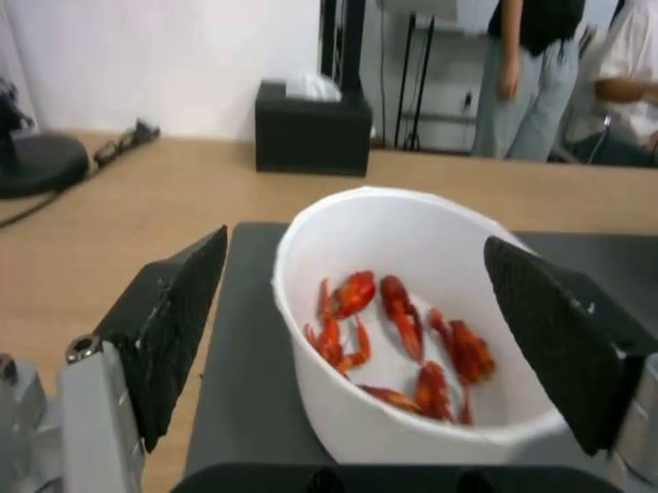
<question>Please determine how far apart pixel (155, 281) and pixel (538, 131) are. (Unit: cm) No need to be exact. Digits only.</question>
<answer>190</answer>
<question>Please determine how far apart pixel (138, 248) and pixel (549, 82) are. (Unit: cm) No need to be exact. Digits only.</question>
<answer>175</answer>
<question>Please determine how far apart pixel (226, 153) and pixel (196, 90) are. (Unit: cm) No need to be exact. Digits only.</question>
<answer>11</answer>
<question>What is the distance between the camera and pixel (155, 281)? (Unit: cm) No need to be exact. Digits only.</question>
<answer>9</answer>
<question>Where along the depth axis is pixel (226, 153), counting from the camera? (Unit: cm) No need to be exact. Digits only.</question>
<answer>64</answer>
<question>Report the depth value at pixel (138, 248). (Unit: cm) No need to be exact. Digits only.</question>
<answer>43</answer>
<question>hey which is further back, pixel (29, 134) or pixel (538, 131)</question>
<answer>pixel (538, 131)</answer>
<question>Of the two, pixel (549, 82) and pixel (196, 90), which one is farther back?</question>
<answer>pixel (549, 82)</answer>
